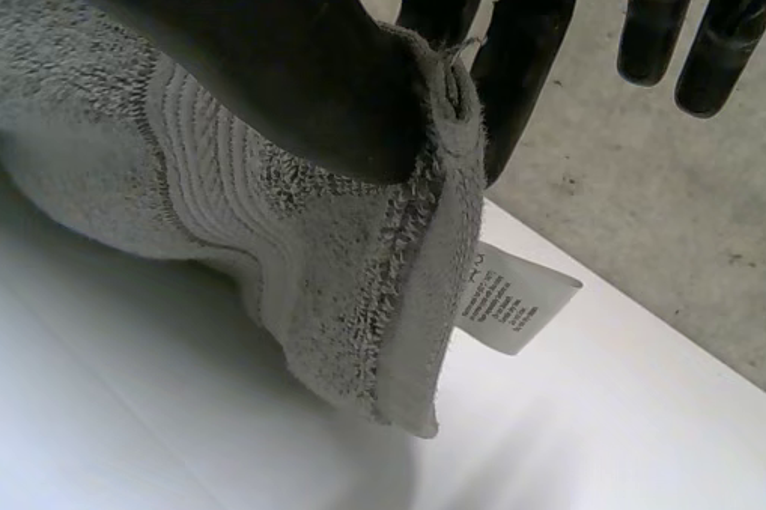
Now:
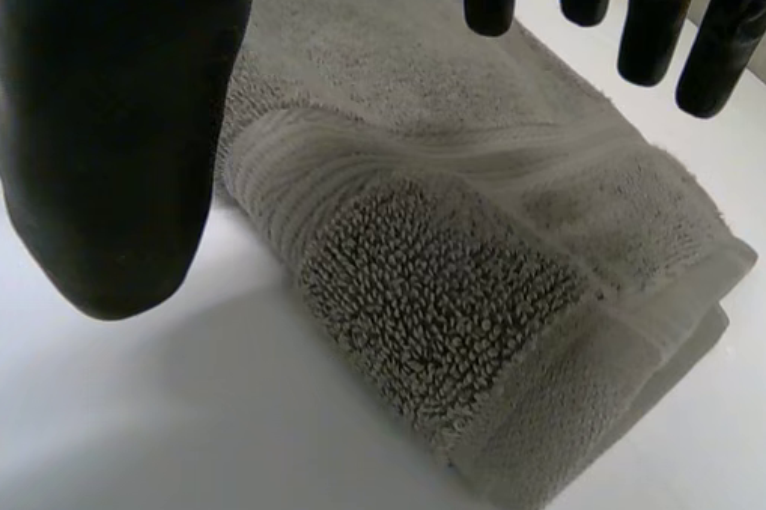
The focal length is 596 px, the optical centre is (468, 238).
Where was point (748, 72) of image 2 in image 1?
[523, 226]
